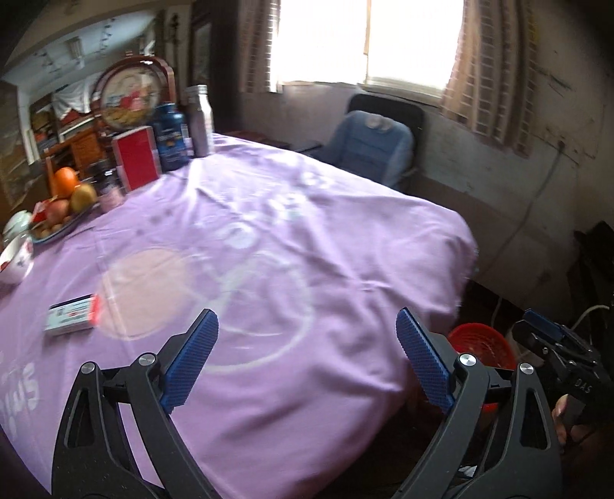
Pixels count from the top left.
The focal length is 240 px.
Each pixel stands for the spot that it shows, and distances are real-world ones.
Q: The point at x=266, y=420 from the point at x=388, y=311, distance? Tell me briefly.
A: Straight line: 150 mm.
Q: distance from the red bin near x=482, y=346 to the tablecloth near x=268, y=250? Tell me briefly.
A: About 530 mm apart.
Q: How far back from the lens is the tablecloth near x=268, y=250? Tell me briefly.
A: Somewhere near 303 mm.
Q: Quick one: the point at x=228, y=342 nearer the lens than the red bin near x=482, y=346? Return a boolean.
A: true
